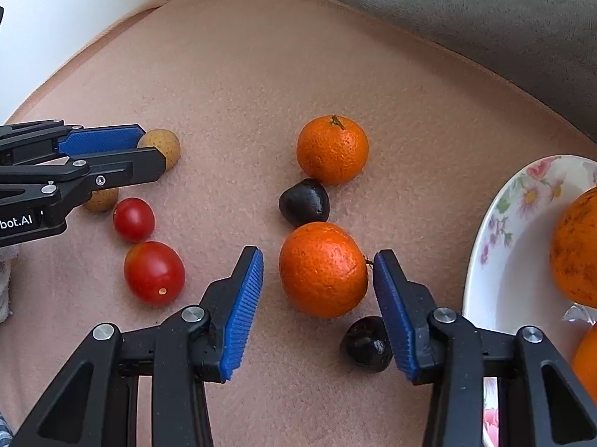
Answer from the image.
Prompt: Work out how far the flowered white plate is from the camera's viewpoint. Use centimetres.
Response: 11.9 centimeters.

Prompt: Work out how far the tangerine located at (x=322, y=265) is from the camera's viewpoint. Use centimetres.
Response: 10.7 centimeters.

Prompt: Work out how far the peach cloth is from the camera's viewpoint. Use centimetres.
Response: 22.5 centimeters.

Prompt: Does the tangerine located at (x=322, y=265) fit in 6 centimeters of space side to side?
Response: Yes.

